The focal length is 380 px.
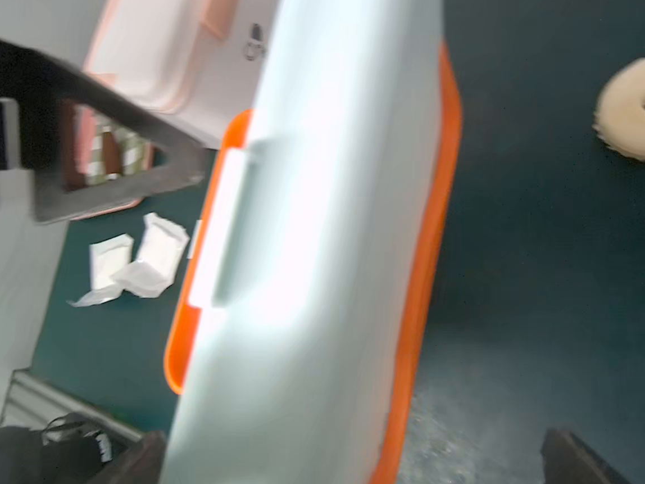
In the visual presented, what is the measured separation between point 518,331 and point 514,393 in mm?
45

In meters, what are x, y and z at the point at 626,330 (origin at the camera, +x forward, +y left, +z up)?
(0.258, -0.220, -0.059)

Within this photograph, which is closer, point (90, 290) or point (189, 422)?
point (189, 422)

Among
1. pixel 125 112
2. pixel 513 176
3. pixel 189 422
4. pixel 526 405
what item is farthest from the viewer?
pixel 513 176

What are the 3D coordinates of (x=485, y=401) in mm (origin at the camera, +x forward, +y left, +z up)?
(298, -133, -120)

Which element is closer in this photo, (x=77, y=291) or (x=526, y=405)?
(x=526, y=405)

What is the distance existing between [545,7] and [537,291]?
9.64 inches

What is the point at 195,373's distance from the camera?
92 mm

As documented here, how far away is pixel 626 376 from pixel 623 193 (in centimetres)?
12.6

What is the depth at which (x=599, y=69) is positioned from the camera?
30.1 cm

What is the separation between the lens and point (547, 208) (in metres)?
0.30

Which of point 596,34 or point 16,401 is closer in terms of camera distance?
point 596,34

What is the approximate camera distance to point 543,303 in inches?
11.41

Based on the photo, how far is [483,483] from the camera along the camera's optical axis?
0.944 ft

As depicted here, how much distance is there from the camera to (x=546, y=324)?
0.29 m

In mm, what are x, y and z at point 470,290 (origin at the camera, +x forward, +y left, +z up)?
(321, -130, -39)

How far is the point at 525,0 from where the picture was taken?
1.137 ft

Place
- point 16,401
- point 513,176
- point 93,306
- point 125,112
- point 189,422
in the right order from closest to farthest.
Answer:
point 189,422 → point 125,112 → point 513,176 → point 93,306 → point 16,401

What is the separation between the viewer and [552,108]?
0.32 metres

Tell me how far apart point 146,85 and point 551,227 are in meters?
0.38

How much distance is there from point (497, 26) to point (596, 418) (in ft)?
1.08

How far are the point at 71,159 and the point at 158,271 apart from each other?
1.345 feet

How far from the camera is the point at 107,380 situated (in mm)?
566
